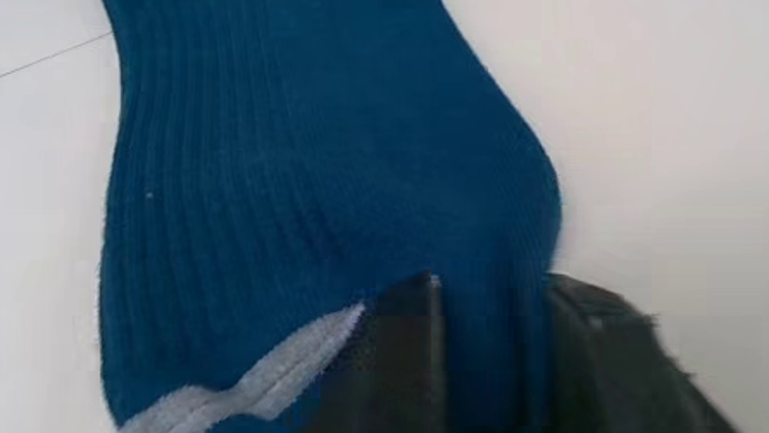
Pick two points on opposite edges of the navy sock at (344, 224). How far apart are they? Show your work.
Physical size ~ 7.8 cm
Edge pixels: (106, 238), (559, 213)
Size in pixels = sqrt((559 - 106)**2 + (238 - 213)**2) = 454 px
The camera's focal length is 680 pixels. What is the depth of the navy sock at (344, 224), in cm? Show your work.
Distance = focal length * physical size / size in pixels = 680 * 7.8 / 454 = 11.7 cm
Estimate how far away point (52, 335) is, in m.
0.111
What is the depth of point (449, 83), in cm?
14.0
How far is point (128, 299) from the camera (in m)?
0.107
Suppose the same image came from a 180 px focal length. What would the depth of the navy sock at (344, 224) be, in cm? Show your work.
Distance = focal length * physical size / size in pixels = 180 * 7.8 / 454 = 3.1 cm
